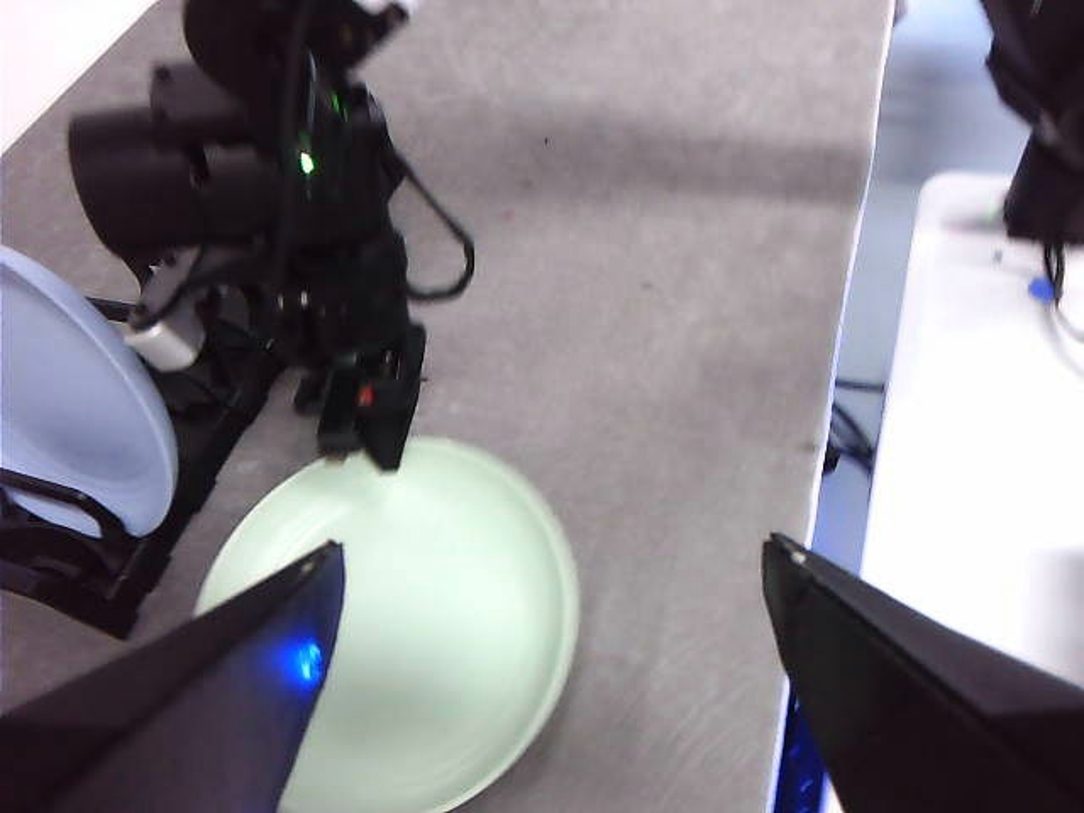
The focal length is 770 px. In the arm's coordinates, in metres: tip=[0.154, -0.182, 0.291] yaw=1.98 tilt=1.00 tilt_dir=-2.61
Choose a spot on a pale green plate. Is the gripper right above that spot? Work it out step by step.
Pale green plate: pixel (415, 619)
Going straight down, the gripper lands: below the image
Offset right in the image: about -0.131 m
Offset up in the image: about 0.108 m
Image right, in the arm's axes = (cos(yaw), sin(yaw)) = (cos(1.98), sin(1.98)) = (-0.398, 0.917)
Image up, in the arm's axes = (-sin(yaw), cos(yaw)) = (-0.917, -0.398)
Move = offset right * image right + offset up * image up = -0.131 * (-0.398, 0.917) + 0.108 * (-0.917, -0.398) = (-0.047, -0.163) m
Goal = tip + move = (0.154, -0.182) + (-0.047, -0.163) = (0.107, -0.345) m
Length of the move = sqrt((-0.047)^2 + (-0.163)^2) = 0.170 m
Lined up (within 0.02 m)? 0.170 >= 0.02, so no
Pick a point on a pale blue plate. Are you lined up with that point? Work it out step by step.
Pale blue plate: pixel (77, 409)
Going straight down, the gripper lands: below the image
Offset right in the image: about -0.314 m
Offset up in the image: about 0.214 m
Image right, in the arm's axes = (cos(yaw), sin(yaw)) = (cos(1.98), sin(1.98)) = (-0.398, 0.917)
Image up, in the arm's axes = (-sin(yaw), cos(yaw)) = (-0.917, -0.398)
Move = offset right * image right + offset up * image up = -0.314 * (-0.398, 0.917) + 0.214 * (-0.917, -0.398) = (-0.071, -0.373) m
Goal = tip + move = (0.154, -0.182) + (-0.071, -0.373) = (0.083, -0.555) m
Length of the move = sqrt((-0.071)^2 + (-0.373)^2) = 0.380 m
Lined up (within 0.02 m)? 0.380 >= 0.02, so no
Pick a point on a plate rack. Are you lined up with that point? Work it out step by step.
Plate rack: pixel (102, 568)
Going straight down, the gripper lands: below the image
Offset right in the image: about -0.314 m
Offset up in the image: about 0.144 m
Image right, in the arm's axes = (cos(yaw), sin(yaw)) = (cos(1.98), sin(1.98)) = (-0.398, 0.917)
Image up, in the arm's axes = (-sin(yaw), cos(yaw)) = (-0.917, -0.398)
Move = offset right * image right + offset up * image up = -0.314 * (-0.398, 0.917) + 0.144 * (-0.917, -0.398) = (-0.007, -0.345) m
Goal = tip + move = (0.154, -0.182) + (-0.007, -0.345) = (0.147, -0.527) m
Length of the move = sqrt((-0.007)^2 + (-0.345)^2) = 0.345 m
Lined up (within 0.02 m)? 0.345 >= 0.02, so no
